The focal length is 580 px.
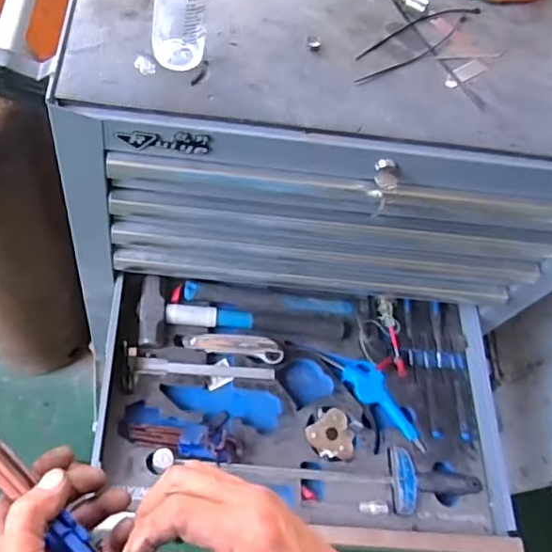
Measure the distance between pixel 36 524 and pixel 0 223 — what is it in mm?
607

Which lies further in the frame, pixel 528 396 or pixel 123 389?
pixel 528 396

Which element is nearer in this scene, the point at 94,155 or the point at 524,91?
the point at 94,155

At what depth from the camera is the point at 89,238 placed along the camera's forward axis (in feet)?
2.566

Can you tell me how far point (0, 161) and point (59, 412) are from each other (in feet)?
2.872

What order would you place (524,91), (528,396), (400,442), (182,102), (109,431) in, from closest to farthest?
1. (182,102)
2. (524,91)
3. (109,431)
4. (400,442)
5. (528,396)

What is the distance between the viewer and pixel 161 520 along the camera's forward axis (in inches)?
12.65

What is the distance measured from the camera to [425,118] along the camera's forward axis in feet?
2.092

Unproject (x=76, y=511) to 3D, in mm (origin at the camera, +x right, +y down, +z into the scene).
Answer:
(-134, 157, 379)

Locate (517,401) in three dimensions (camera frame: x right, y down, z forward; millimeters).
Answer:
(534, 278, 1382)

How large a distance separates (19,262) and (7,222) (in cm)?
12.1

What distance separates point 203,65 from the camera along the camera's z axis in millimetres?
611

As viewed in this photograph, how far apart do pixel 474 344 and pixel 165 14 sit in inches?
29.42

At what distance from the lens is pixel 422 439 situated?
0.945m

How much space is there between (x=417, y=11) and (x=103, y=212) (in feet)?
1.525

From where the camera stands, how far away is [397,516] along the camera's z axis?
86.7cm

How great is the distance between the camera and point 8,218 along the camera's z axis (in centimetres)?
82.4

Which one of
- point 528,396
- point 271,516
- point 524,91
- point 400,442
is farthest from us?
point 528,396

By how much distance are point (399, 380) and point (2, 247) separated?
674mm

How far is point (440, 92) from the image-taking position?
0.670 meters

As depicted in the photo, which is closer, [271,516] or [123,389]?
[271,516]

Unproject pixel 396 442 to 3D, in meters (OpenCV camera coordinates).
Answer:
(0.180, 0.255, 0.927)

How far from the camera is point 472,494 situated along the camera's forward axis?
920 mm
